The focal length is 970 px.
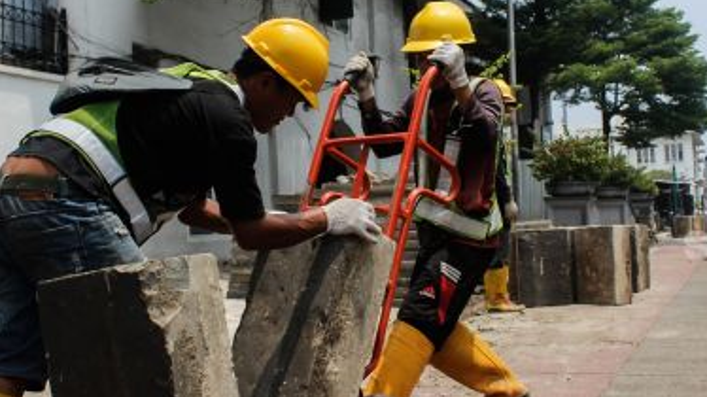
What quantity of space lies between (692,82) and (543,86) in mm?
8105

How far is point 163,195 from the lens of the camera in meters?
3.16

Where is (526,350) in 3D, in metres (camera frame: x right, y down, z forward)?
(1.22, 1.07, 6.81)

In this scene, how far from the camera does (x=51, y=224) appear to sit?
287 cm

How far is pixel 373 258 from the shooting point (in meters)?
3.47

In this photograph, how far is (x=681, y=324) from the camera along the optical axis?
8.13 m

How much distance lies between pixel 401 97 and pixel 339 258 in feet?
76.4

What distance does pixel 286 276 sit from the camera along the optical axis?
358 centimetres

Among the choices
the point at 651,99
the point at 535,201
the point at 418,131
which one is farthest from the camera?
the point at 651,99

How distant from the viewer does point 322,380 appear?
11.0 ft

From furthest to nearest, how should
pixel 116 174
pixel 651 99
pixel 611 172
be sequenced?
1. pixel 651 99
2. pixel 611 172
3. pixel 116 174

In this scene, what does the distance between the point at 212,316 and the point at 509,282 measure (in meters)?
8.11

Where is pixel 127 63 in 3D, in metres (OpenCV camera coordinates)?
(-0.74, -0.44, 3.24)

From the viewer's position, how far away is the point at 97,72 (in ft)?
10.2

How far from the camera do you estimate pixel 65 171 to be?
9.52 ft

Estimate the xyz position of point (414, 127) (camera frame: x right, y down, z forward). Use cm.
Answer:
(25, -29, 401)

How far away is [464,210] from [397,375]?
0.80 meters

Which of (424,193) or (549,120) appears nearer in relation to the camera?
(424,193)

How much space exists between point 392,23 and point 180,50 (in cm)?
959

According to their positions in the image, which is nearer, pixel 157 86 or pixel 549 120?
pixel 157 86

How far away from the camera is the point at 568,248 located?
978cm

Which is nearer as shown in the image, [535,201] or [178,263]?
[178,263]

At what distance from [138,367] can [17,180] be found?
77 cm
